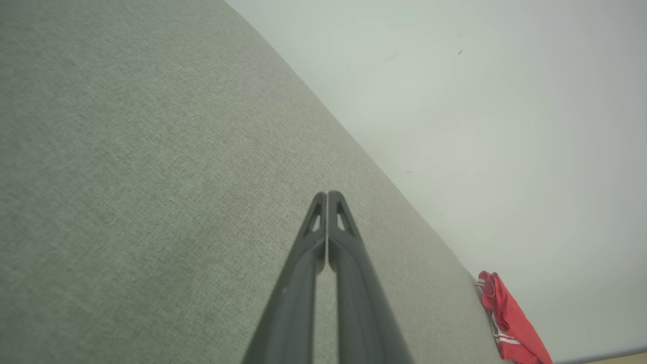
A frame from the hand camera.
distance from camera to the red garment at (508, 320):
53 centimetres.
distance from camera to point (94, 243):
14 centimetres.
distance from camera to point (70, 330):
11 centimetres.
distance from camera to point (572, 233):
71 centimetres.
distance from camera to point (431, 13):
49 centimetres.
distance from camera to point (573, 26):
45 centimetres.
